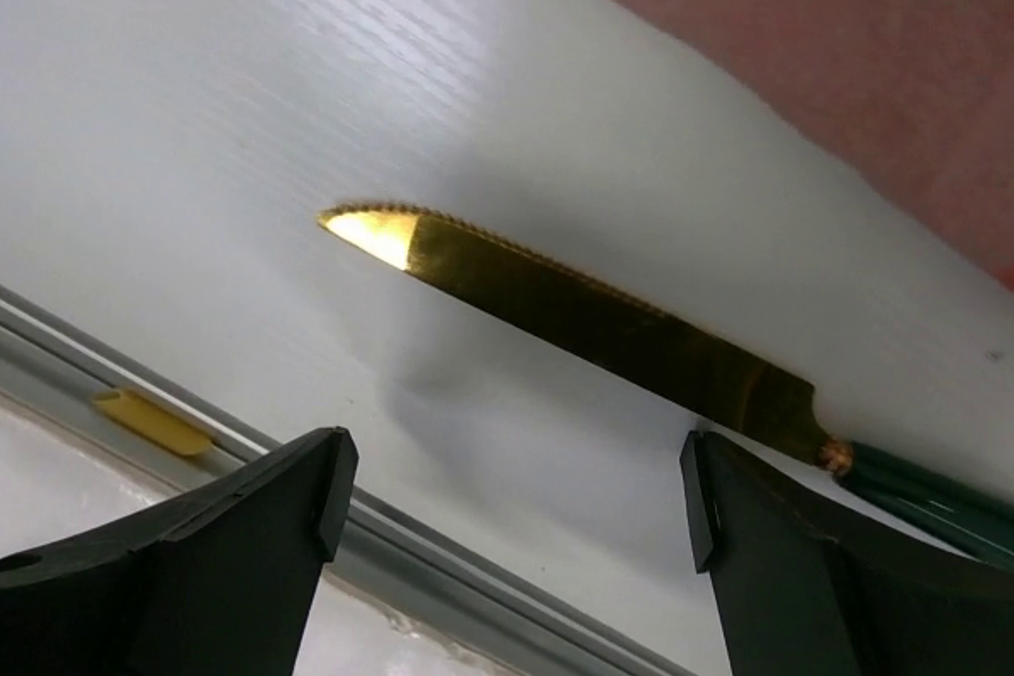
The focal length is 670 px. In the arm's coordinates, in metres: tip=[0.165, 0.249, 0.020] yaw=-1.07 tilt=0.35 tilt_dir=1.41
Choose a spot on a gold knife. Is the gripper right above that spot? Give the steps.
Gold knife: pixel (578, 306)
Going straight down, the gripper lands at: (529, 414)
Gap right in the picture ≈ 0.012 m
Gap up in the picture ≈ 0.034 m
Picture right, in the arm's axes = (cos(yaw), sin(yaw)) = (cos(-1.07), sin(-1.07)) = (0.480, -0.877)
Picture up, in the arm's axes = (-sin(yaw), cos(yaw)) = (0.877, 0.480)
Move = gap right × picture right + gap up × picture up = 0.012 × (0.480, -0.877) + 0.034 × (0.877, 0.480) = (0.036, 0.006) m
Target = tip + move = (0.165, 0.249) + (0.036, 0.006) = (0.201, 0.255) m
Distance to move = √(0.036² + 0.006²) = 0.036 m
Lined up (within 0.02 m)? 0.036 ≥ 0.02, so no
